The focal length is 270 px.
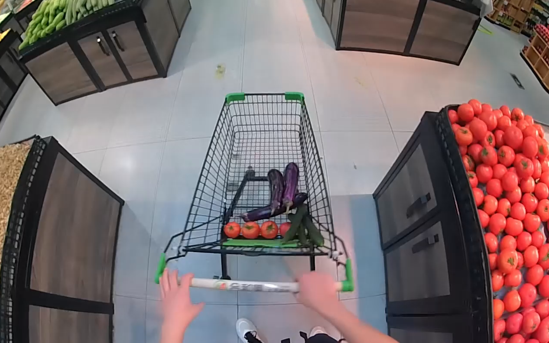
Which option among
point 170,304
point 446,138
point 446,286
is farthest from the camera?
point 446,138

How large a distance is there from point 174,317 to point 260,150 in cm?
93.7

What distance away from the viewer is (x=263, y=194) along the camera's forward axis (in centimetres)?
126.4

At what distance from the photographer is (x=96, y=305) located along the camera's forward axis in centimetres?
112.7

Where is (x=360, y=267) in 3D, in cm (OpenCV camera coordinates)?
(51.2, 55.8, 144.5)

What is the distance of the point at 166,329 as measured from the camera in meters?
0.459

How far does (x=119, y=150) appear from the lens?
1.950 metres

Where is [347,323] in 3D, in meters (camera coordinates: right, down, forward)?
(0.166, 0.330, 0.502)

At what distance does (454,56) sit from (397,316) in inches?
96.36

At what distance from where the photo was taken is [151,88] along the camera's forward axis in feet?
7.116

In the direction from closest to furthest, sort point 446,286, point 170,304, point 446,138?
1. point 170,304
2. point 446,286
3. point 446,138

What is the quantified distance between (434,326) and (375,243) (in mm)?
717

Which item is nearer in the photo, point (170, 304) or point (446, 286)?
point (170, 304)

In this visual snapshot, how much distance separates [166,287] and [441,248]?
3.141 ft

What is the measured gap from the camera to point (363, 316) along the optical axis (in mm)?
1329

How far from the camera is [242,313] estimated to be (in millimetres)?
1329

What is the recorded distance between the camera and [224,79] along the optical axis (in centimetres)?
217.2

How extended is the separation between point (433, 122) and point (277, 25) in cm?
207.4

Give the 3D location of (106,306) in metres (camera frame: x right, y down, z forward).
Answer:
(-1.020, 0.812, 1.235)

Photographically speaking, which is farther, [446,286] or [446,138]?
[446,138]

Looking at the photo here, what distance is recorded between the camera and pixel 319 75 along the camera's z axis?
7.225 ft

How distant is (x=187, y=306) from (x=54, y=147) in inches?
44.88
